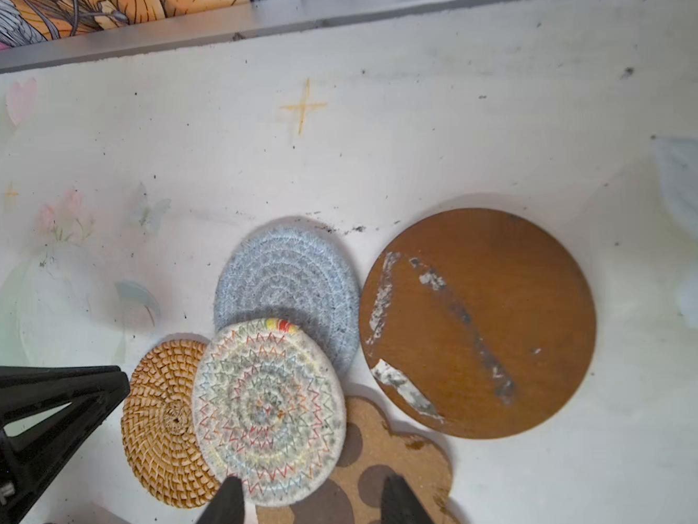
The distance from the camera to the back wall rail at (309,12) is 27 cm.
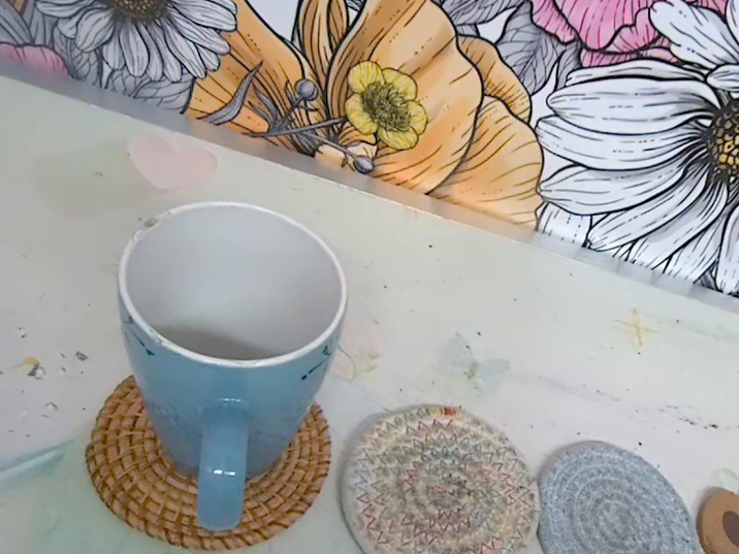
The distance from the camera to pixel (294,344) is 34 cm.
